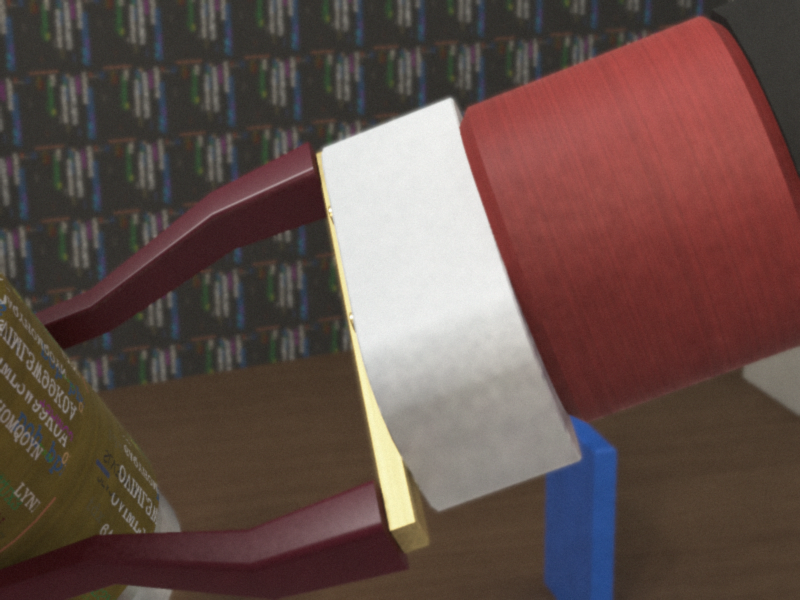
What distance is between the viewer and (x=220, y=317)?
142.73 inches

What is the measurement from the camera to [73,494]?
32.3 cm

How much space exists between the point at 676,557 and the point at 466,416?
8.104 ft

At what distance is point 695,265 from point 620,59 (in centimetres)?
4.7

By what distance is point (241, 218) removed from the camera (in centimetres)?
36.5

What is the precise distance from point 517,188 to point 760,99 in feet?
0.16

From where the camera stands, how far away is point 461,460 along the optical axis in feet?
0.97

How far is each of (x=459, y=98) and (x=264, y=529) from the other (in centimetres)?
351.4

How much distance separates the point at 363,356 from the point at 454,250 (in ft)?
0.10

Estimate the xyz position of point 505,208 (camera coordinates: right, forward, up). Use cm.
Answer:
(2.0, 29.1, 1.8)

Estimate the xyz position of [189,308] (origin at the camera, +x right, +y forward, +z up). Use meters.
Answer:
(-0.500, 3.584, -0.020)

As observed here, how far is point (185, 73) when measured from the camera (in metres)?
3.43

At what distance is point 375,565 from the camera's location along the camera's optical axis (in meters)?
0.29

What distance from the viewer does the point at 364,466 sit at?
10.122ft

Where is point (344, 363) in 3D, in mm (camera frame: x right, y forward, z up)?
(-136, 3706, -156)

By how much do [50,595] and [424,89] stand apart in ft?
11.32

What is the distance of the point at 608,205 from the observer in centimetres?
28.7

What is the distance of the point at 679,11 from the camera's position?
3981 millimetres
